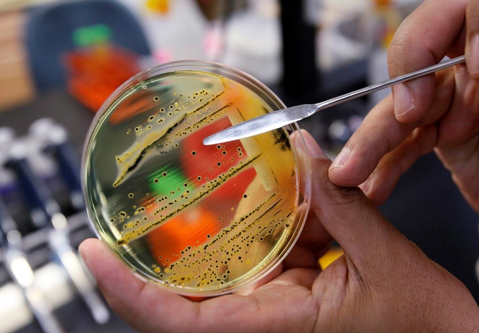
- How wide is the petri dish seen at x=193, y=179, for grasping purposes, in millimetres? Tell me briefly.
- Something like 91 mm.
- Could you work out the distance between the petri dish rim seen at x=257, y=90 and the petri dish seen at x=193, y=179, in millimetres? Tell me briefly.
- 43 mm
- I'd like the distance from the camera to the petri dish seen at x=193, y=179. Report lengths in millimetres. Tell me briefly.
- 247 mm.
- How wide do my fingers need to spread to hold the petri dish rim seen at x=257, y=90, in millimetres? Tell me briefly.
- The petri dish rim seen at x=257, y=90: about 91 mm.
